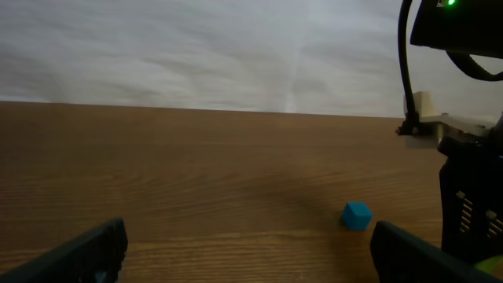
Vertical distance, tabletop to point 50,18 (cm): 17.5
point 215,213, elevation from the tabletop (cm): 0.0
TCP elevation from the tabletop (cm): 17.8
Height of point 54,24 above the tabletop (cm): 16.5
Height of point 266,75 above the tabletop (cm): 9.6
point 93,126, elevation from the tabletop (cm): 0.0
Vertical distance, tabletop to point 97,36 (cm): 15.0
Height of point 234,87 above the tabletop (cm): 6.1
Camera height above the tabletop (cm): 25.7
